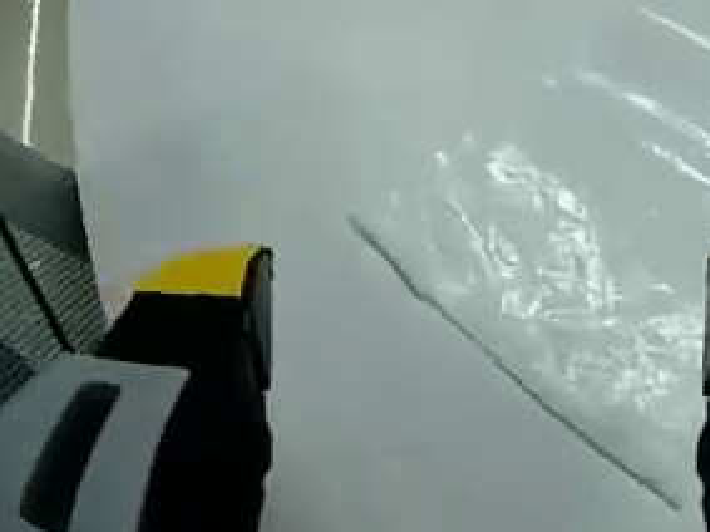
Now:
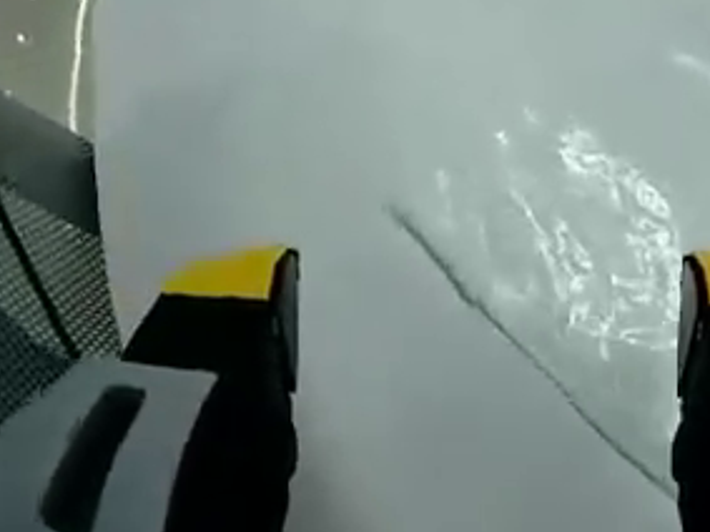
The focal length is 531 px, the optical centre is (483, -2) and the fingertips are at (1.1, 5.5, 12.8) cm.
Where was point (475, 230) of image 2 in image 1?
[421, 235]
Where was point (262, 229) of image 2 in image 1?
[234, 237]
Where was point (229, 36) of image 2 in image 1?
[199, 70]
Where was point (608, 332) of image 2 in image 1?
[535, 314]
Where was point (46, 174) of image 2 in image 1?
[37, 203]
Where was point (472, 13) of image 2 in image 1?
[418, 47]
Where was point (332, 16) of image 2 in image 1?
[293, 50]
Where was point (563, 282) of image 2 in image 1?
[495, 274]
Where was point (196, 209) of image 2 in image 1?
[176, 229]
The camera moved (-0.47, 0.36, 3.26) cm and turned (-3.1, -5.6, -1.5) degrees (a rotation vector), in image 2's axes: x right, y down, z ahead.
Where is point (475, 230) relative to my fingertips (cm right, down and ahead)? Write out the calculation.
In image 1: (421, 235)
Lens distortion: too large to triangulate
Estimated depth: about 16.9 cm
Right of the camera: about -0.3 cm
Down from the camera: about 7.9 cm
From the fingertips = (right, down, depth) - fingertips = (-0.3, 7.9, 16.9) - (1.1, 5.5, 12.8) = (-1.4, 2.4, 4.1) cm
Would the fingertips close on that exact spot? no
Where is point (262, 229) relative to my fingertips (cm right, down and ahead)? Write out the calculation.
In image 1: (234, 237)
Lens distortion: too large to triangulate
Estimated depth: about 17.2 cm
Right of the camera: about -8.3 cm
Down from the camera: about 8.6 cm
From the fingertips = (right, down, depth) - fingertips = (-8.3, 8.6, 17.2) - (1.1, 5.5, 12.8) = (-9.4, 3.1, 4.4) cm
Would the fingertips close on that exact spot? no
